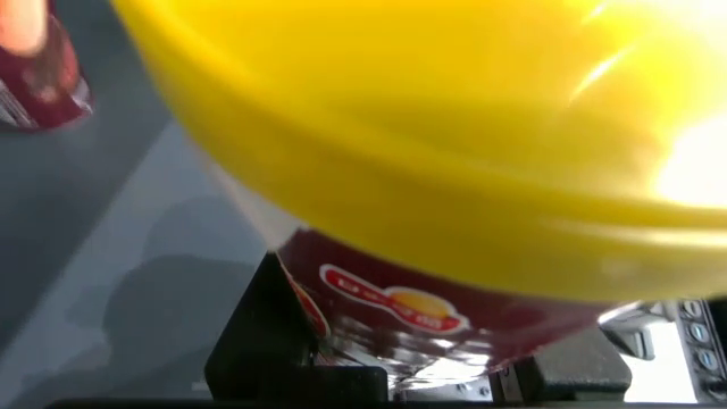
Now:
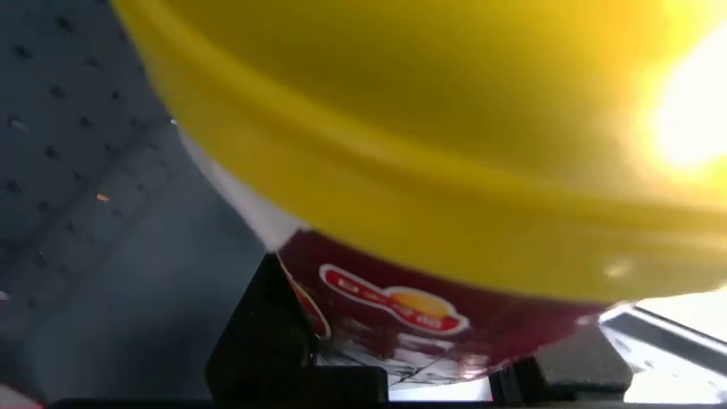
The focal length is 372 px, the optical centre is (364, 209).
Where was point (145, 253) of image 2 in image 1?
out of view
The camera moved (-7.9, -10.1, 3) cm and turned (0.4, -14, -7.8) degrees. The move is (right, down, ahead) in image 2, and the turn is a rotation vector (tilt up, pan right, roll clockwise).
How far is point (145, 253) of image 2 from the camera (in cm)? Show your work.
In image 1: out of view, so can't triangulate
Depth ≈ 25.4 cm
